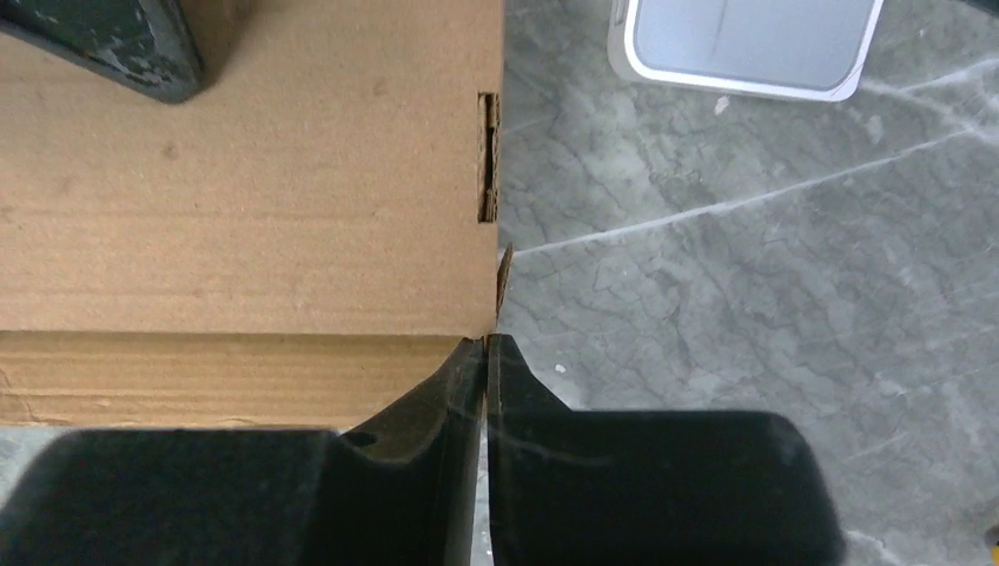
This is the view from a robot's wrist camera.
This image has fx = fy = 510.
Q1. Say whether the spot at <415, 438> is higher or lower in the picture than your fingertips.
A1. Lower.

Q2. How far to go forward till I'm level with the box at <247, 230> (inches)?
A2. ~0.2 in.

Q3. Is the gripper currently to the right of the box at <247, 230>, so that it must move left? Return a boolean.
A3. True

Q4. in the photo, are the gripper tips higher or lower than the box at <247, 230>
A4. Lower.

